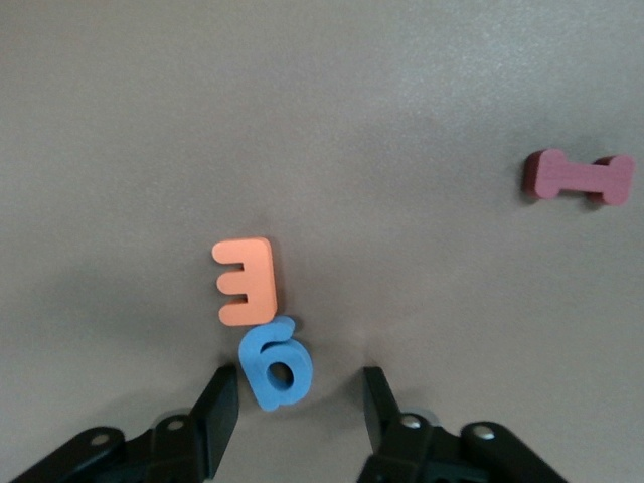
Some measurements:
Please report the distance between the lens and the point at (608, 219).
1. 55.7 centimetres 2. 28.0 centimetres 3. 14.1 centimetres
3. 14.1 centimetres
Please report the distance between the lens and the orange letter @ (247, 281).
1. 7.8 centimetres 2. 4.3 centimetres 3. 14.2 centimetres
3. 14.2 centimetres
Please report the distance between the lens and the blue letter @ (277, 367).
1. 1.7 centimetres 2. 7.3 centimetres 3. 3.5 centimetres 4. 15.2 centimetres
4. 15.2 centimetres
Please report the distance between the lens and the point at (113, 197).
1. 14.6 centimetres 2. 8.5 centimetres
1. 14.6 centimetres
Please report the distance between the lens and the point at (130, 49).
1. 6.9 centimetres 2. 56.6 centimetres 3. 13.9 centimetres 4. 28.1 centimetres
3. 13.9 centimetres
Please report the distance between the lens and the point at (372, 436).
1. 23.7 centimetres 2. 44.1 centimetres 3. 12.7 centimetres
3. 12.7 centimetres
